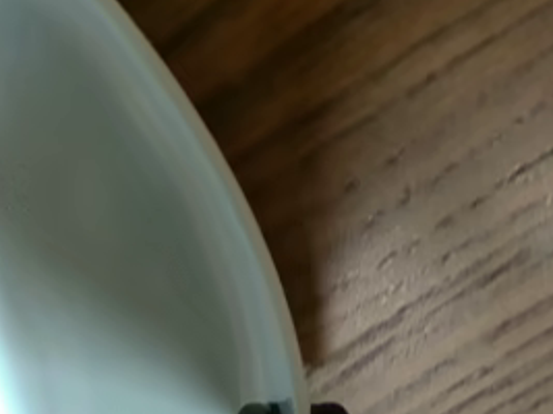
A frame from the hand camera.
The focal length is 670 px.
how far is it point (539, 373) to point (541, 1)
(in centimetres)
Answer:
6
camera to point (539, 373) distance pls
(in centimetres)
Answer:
11
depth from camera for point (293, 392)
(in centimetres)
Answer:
9
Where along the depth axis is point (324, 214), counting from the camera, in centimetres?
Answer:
9
